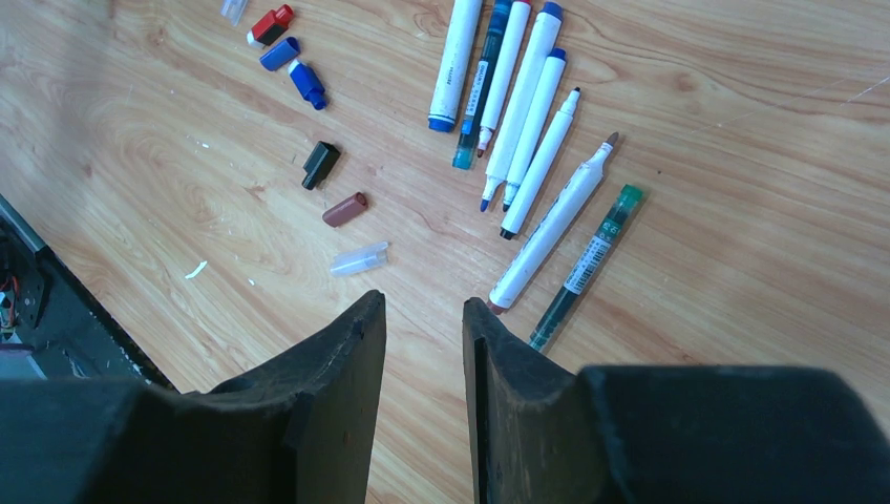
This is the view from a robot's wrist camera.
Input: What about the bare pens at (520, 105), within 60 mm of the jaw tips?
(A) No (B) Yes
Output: (A) No
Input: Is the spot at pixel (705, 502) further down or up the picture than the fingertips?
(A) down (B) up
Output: (A) down
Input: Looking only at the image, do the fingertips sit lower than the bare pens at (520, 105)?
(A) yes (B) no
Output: (A) yes
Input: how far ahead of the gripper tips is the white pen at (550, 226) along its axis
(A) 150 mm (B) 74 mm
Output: (B) 74 mm
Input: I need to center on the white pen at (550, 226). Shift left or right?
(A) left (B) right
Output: (B) right
